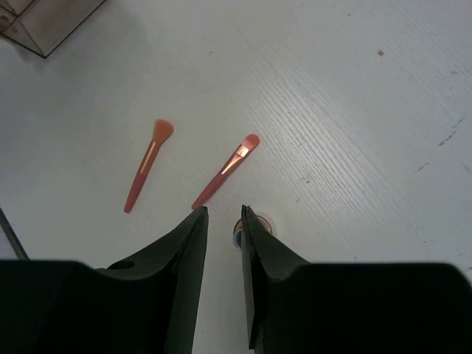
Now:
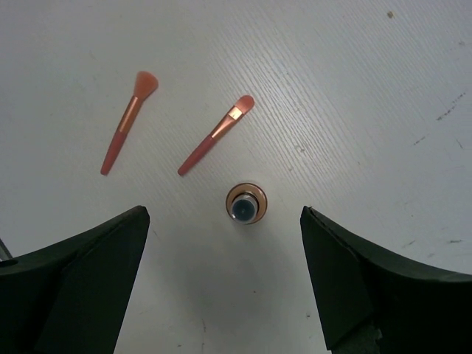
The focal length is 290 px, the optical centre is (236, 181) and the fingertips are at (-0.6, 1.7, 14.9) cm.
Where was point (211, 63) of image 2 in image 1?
[219, 108]
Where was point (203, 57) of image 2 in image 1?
[212, 103]
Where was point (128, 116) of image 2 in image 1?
[148, 159]
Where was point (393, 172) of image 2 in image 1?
[400, 198]
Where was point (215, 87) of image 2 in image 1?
[224, 128]
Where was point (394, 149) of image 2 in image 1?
[399, 176]
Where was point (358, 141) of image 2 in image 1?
[362, 170]
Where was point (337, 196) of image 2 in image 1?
[345, 224]
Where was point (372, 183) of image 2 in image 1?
[379, 210]
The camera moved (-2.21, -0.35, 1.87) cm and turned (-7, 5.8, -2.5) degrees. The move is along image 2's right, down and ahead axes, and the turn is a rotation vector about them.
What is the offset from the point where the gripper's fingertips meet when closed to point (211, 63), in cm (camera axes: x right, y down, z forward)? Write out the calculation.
In image 1: (219, 108)
Lens distortion: small
With the camera's turn undone = (219, 108) rotated by (7, -5.8, 2.5) degrees = (192, 66)
Disparity in x = 192 − 211 = -19 px
Pixels from centre = 192 − 236 = -44 px
Depth = (focal length × move right − pixels from centre × move ahead) / disparity = (290 × (-2.21) − (-44) × 1.87) / (-19) = (-640.9 − (-82.28)) / (-19) = -558.62 / (-19) = 29.4 cm
Right of the camera = (x − centre x) × depth / focal length = (211 − 236) × 29.4 / 290 = -2.5 cm
Down from the camera = (y − centre y) × depth / focal length = (63 − 181) × 29.4 / 290 = -12.0 cm
From the fingertips = (right, down, depth) − fingertips = (-2.5, -12.0, 29.4) − (-0.6, 1.7, 14.9) = (-1.9, -13.7, 14.5) cm
Would the fingertips close on that exact spot? no
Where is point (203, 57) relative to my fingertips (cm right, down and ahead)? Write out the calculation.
In image 1: (212, 103)
Lens distortion: small
With the camera's turn undone = (212, 103) rotated by (7, -5.8, 2.5) degrees = (185, 60)
Disparity in x = 185 − 203 = -18 px
Pixels from centre = 185 − 236 = -51 px
Depth = (focal length × move right − pixels from centre × move ahead) / disparity = (290 × (-2.21) − (-51) × 1.87) / (-18) = (-640.9 − (-95.37)) / (-18) = -545.53 / (-18) = 30.3 cm
Right of the camera ≈ -3.4 cm
Down from the camera ≈ -13.1 cm
From the fingertips = (right, down, depth) − fingertips = (-3.4, -13.1, 30.3) − (-0.6, 1.7, 14.9) = (-2.8, -14.8, 15.4) cm
Would the fingertips close on that exact spot? no
